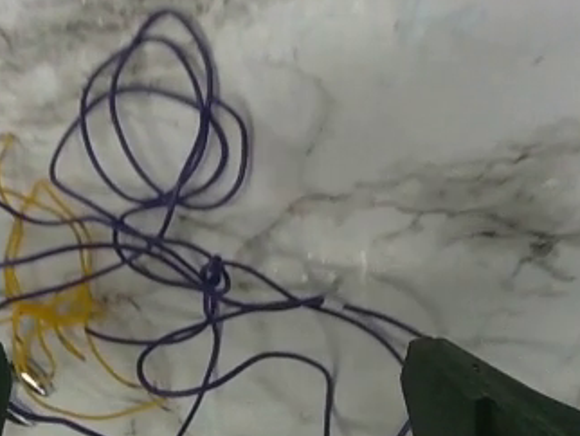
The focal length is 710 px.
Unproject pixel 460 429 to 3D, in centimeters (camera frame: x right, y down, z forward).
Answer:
(2.8, 3.5, 11.7)

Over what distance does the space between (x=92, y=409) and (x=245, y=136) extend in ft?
0.405

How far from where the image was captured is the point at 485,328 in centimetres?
20.7

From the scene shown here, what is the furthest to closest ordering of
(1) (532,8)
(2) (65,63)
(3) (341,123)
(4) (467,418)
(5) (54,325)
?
(5) (54,325), (2) (65,63), (3) (341,123), (1) (532,8), (4) (467,418)

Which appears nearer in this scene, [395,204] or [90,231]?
[395,204]

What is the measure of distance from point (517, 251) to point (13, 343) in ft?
0.610

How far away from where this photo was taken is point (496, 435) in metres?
0.102

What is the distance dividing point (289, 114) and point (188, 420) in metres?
0.115

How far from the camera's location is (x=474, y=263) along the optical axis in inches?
8.03

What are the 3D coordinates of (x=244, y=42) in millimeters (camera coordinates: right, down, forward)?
(-14, -51, 210)

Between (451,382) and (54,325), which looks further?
(54,325)

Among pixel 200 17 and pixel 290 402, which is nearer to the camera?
pixel 200 17

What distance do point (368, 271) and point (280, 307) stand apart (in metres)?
0.032

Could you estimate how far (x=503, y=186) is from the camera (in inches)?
7.75

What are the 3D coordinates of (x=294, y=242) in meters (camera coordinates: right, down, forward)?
(0.001, 0.008, 0.219)

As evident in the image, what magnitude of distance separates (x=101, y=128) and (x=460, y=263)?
12.1cm

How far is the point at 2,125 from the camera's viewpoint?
0.244 m

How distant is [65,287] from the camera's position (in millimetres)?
251

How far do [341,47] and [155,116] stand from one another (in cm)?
6.3

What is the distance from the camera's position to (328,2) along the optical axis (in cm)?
20.0

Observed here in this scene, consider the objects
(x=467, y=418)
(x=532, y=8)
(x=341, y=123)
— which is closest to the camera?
(x=467, y=418)

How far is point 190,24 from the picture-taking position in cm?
21.4

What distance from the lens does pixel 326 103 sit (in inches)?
8.13
